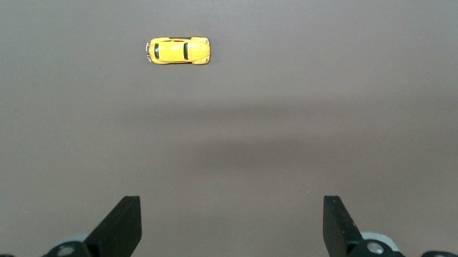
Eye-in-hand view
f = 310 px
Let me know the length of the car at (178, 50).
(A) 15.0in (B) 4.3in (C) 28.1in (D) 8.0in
B
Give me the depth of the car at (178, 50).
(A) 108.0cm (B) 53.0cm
B
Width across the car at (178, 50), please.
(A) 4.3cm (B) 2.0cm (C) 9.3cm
A
